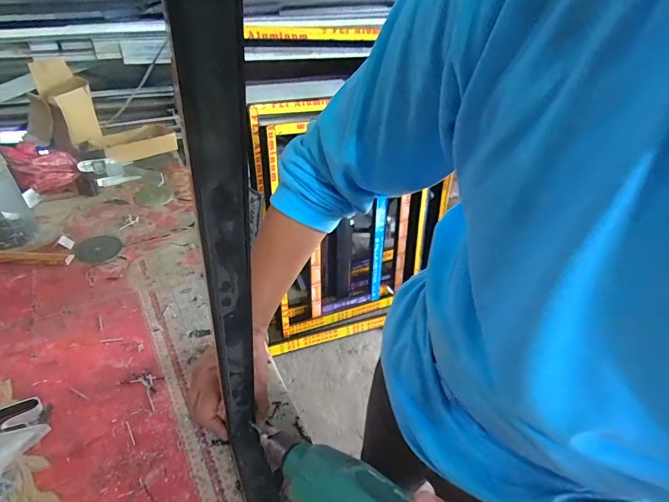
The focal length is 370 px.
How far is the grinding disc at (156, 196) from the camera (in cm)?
87.8
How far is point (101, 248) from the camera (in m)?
0.738
